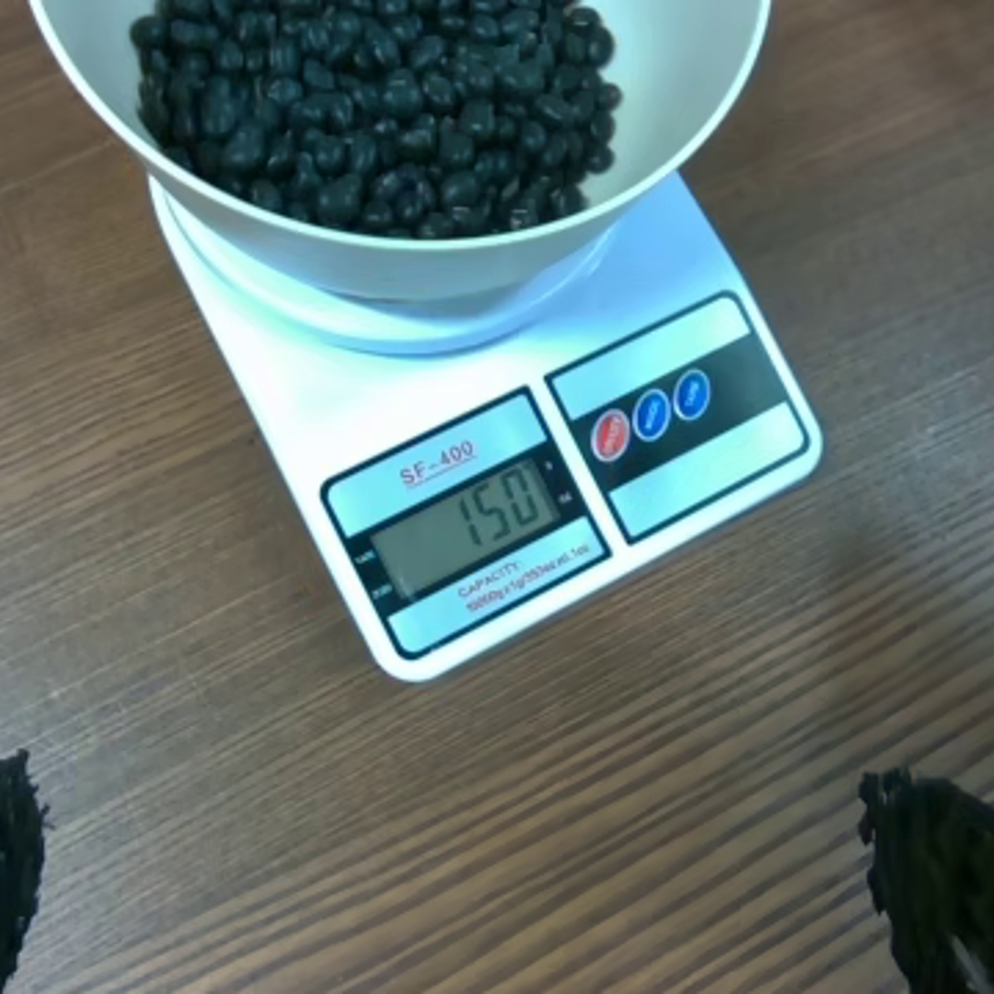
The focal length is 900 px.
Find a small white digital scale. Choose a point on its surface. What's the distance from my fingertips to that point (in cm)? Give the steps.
Where the fingertips would meet: at (469, 816), depth ≈ 9.5 cm
Small white digital scale: at (509, 468), depth ≈ 25.7 cm
Ahead = object depth - fingertip depth = 25.7 - 9.5 = 16.2 cm
Right of the fingertips ≈ 1.0 cm
Down from the fingertips ≈ -4.3 cm
Total distance = √(ahead² + right² + down²) = √(16.2² + 1.0² + (-4.3)²) = 16.8 cm
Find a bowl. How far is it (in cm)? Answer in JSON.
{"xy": [686, 42], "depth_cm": 23.3}
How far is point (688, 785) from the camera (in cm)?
26.4
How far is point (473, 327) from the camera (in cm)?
24.8
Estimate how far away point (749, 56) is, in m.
0.19
